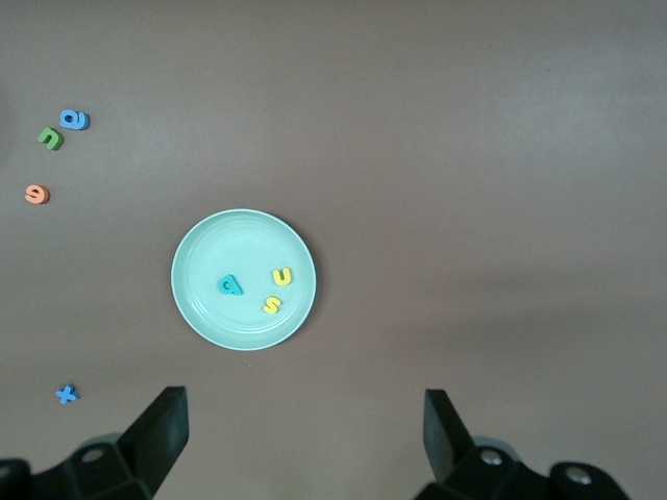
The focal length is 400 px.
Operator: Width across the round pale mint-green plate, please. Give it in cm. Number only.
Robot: 19.7
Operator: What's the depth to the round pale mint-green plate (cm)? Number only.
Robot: 56.3
